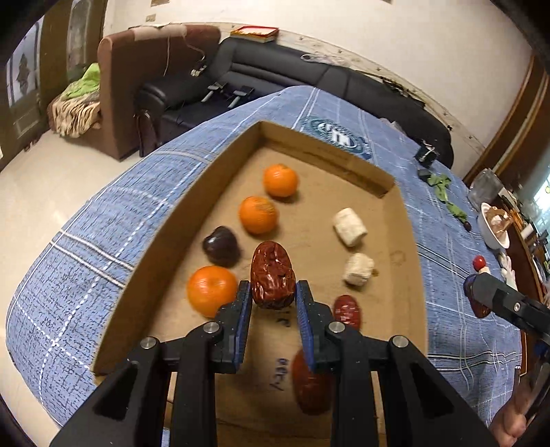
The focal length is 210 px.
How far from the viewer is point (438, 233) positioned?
0.28 m

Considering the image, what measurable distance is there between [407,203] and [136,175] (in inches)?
15.05

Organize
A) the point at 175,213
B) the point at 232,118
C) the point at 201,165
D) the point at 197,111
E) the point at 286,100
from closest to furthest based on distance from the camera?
the point at 175,213, the point at 201,165, the point at 232,118, the point at 286,100, the point at 197,111

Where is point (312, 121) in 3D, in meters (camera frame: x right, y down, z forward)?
(0.078, -0.225, 0.385)

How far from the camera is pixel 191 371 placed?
5.2 cm

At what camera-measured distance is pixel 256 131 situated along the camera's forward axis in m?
0.25

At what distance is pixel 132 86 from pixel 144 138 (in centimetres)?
38.5

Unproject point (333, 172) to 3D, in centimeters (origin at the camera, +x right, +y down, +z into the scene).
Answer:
(8.1, -8.1, 27.3)

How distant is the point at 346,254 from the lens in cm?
19.4

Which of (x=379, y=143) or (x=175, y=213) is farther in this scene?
(x=379, y=143)

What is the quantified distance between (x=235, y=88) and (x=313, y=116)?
3.458ft

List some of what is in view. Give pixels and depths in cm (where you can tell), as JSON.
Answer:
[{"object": "white chunk", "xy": [484, 269]}, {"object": "white glove", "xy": [508, 271]}, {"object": "cardboard tray", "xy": [161, 254], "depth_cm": 12.3}, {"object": "dark sofa", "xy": [309, 82], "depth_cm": 107.9}, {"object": "dark plum", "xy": [220, 246], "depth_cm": 14.5}, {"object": "white bowl", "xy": [493, 230]}]

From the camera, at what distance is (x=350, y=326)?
7.6 centimetres

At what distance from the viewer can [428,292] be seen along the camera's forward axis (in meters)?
0.20

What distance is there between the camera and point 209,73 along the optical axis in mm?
1163

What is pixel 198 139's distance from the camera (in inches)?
9.34

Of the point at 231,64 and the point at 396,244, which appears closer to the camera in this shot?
the point at 396,244

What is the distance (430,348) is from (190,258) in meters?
0.25
